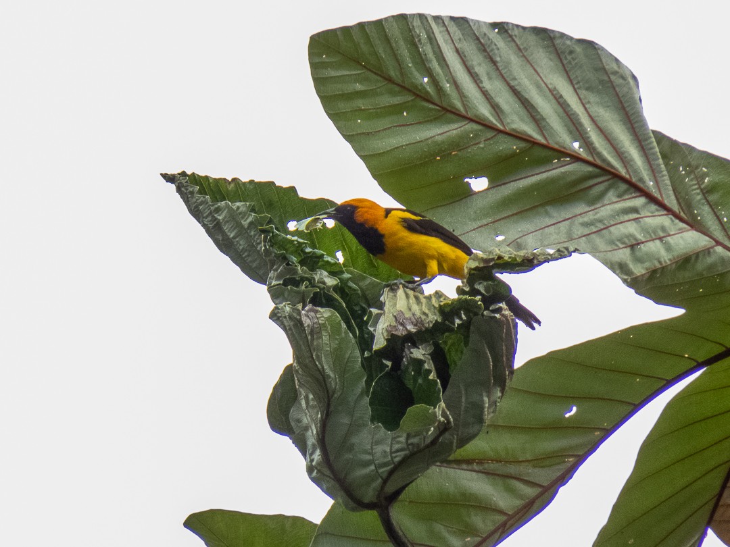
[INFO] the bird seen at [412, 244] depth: 94.0 cm
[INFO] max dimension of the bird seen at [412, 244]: 17.8 cm
